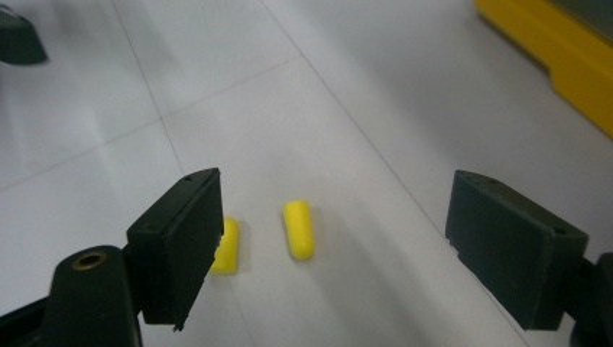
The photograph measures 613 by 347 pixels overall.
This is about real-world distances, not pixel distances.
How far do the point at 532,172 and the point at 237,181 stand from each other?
14.6 centimetres

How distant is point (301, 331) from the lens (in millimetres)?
129

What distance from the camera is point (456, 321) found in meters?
0.126

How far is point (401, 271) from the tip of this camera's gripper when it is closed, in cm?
5.4

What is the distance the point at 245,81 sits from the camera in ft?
0.623

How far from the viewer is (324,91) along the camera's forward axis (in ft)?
0.598

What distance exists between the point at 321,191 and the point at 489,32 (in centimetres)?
14.9

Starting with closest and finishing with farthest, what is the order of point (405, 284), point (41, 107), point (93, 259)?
point (93, 259)
point (405, 284)
point (41, 107)

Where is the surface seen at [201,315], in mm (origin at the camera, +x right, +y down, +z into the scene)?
(-45, 61, 134)

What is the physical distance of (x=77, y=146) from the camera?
6.94 inches

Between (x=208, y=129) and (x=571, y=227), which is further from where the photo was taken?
(x=208, y=129)

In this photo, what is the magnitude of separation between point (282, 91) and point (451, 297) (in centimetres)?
13.5

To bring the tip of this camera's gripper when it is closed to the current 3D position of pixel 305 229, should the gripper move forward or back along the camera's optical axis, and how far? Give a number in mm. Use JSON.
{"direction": "forward", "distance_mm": 24}

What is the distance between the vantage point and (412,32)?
19.9 cm

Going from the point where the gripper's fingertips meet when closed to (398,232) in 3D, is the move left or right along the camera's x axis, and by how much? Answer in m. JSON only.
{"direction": "right", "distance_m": 0.033}

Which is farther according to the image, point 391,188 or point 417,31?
point 417,31

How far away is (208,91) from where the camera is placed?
7.41 inches

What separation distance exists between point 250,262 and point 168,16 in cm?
18.5

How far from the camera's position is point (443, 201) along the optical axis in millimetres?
149

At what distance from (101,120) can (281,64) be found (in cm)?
11.1

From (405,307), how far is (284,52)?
158mm

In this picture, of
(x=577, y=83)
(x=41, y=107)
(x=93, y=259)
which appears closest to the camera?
(x=93, y=259)

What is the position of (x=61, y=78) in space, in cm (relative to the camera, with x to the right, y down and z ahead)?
(-15.7, -6.0, 20.0)

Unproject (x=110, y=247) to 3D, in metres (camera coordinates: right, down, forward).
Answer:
(-0.042, 0.016, 0.067)

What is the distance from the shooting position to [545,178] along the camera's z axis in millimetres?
150

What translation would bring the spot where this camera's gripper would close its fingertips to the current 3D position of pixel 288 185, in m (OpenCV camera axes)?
(-0.018, 0.000, 0.045)
